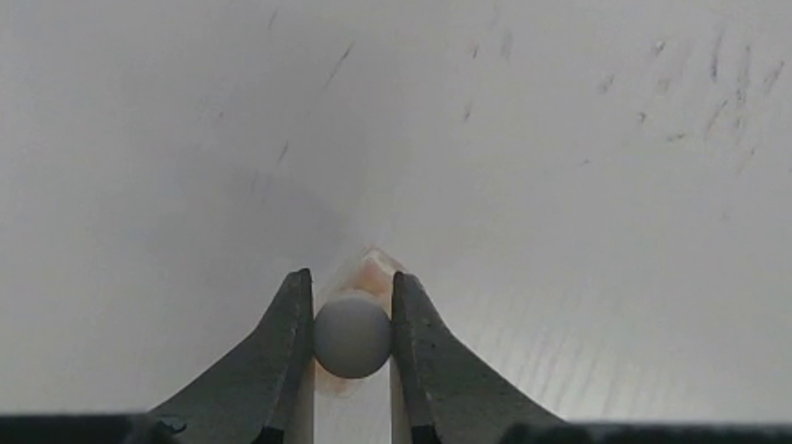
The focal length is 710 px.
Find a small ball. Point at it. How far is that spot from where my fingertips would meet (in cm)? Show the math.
Where the fingertips would meet: pixel (356, 290), depth ≈ 14.9 cm
Small ball: pixel (350, 328), depth ≈ 12.0 cm
Forward = object depth - fingertip depth = 12.0 - 14.9 = -2.9 cm
Right of the fingertips ≈ -0.1 cm
Down from the fingertips ≈ 0.3 cm
Total distance = √(forward² + right² + down²) = √((-2.9)² + (-0.1)² + 0.3²) = 2.9 cm
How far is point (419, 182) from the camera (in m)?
0.238
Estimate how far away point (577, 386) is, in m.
0.231
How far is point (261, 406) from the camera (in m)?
0.082
